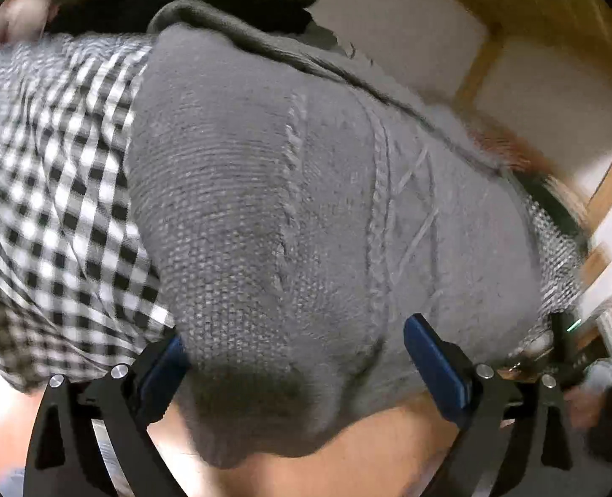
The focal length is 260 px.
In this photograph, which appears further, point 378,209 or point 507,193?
point 507,193

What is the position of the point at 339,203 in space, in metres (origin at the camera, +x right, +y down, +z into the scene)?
(0.019, -0.026, 0.147)

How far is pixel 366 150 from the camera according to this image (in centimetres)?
16.7

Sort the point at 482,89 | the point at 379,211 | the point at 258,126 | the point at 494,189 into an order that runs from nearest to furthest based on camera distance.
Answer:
the point at 258,126, the point at 379,211, the point at 494,189, the point at 482,89

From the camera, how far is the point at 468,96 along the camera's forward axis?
1.206 m

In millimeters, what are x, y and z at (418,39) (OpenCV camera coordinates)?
(634, -1183, 1005)

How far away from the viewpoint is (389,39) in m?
1.013

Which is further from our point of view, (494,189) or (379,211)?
(494,189)

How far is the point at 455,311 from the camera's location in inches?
7.29

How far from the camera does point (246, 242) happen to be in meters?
0.111

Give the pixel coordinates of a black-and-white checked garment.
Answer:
[54, 204]

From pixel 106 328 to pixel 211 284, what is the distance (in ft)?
0.268

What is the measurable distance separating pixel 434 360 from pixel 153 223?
126 mm

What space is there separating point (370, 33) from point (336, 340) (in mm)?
1491

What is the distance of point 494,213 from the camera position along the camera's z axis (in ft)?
0.828

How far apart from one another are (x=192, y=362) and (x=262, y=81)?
16.0 cm

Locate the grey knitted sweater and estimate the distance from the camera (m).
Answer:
[307, 204], 0.134 m

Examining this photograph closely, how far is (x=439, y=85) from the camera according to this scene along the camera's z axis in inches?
48.38

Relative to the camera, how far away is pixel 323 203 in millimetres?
140
